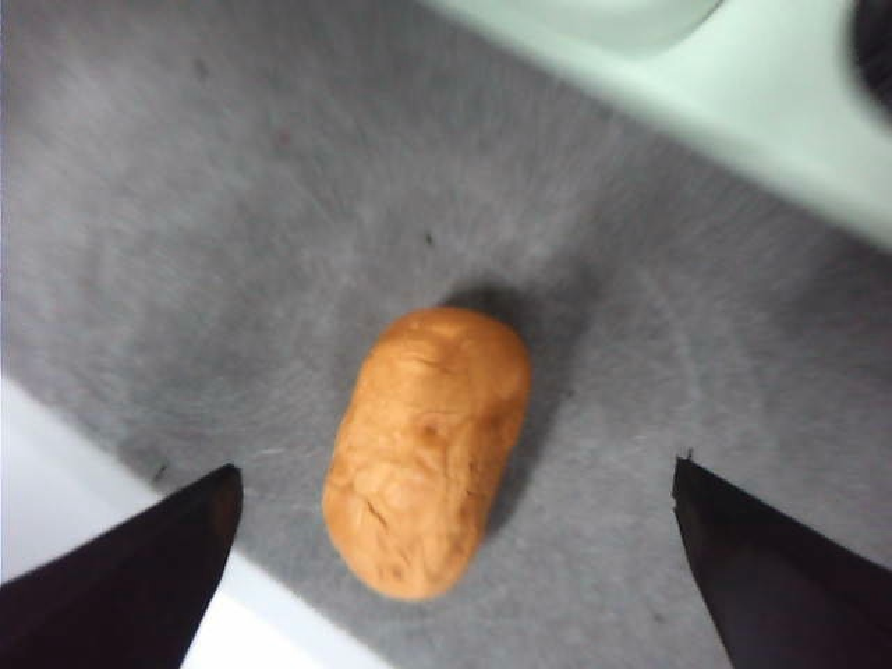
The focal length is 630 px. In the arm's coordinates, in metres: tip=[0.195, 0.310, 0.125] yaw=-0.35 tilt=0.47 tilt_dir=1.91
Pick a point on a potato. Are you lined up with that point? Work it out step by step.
Potato: at (428, 432)
Going straight down, the gripper lands at: (542, 417)
Error right in the image: about -0.024 m
Error up in the image: about 0.001 m
Image right, in the arm's axes = (cos(yaw), sin(yaw)) = (cos(-0.35), sin(-0.35)) = (0.939, -0.343)
Image up, in the arm's axes = (-sin(yaw), cos(yaw)) = (0.343, 0.939)
Move = error right * image right + error up * image up = -0.024 * (0.939, -0.343) + 0.001 * (0.343, 0.939) = (-0.022, 0.009) m
Goal = tip + move = (0.195, 0.310) + (-0.022, 0.009) = (0.173, 0.319) m
Length of the move = sqrt((-0.022)^2 + 0.009^2) = 0.024 m
Lined up (within 0.02 m)? 0.024 >= 0.02, so no
